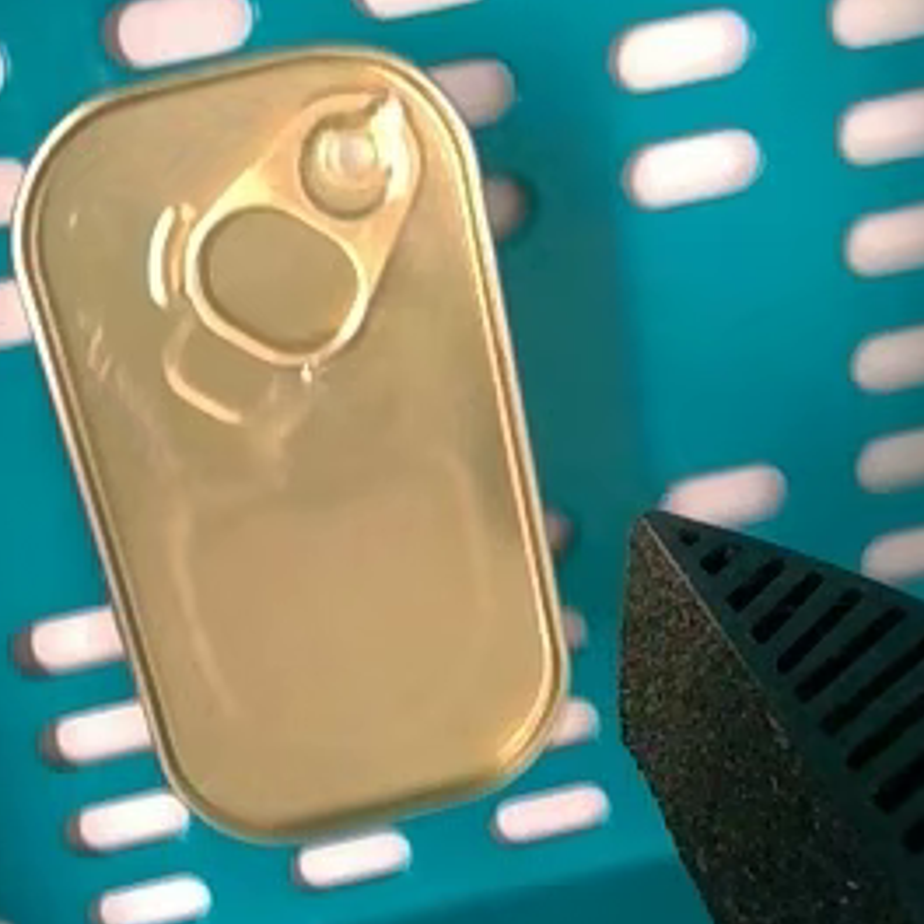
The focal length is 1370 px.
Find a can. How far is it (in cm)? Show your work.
Pixel: (306, 463)
Opposite edges: (204, 66), (407, 809)
Apparent size = sqrt((407 - 204)^2 + (809 - 66)^2) = 770 px
Real size ≈ 9.7 cm
Distance = focal length * real size / apparent size = 1370 * 9.7 / 770 = 17.3 cm
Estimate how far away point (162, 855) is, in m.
0.24
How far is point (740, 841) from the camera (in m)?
0.10
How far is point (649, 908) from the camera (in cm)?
23.6
